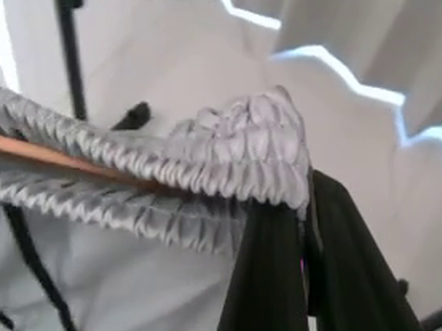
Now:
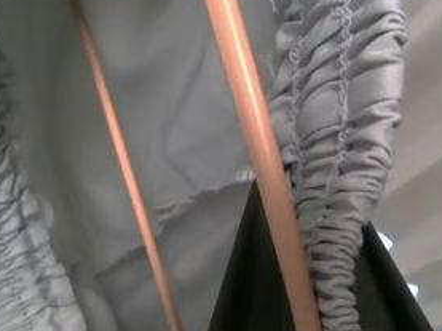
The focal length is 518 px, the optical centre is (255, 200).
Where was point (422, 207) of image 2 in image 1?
[415, 38]
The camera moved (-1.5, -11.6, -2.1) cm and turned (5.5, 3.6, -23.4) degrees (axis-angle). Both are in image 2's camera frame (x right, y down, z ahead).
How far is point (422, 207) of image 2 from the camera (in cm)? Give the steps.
Same point in image 1: (415, 38)
Lens distortion: small
With the camera's turn undone = (415, 38) rotated by (-5.5, -3.6, 23.4) degrees = (417, 159)
Disparity in y = 159 - 207 = -48 px
Pixels from centre = 159 - 200 = -41 px
Depth = (focal length × move down - pixels from centre × move ahead) / disparity = (518 × (-11.6) - (-41) × (-2.1)) / (-48) = (-6008.8 - 86.1) / (-48) = -6094.9 / (-48) = 127.0 cm
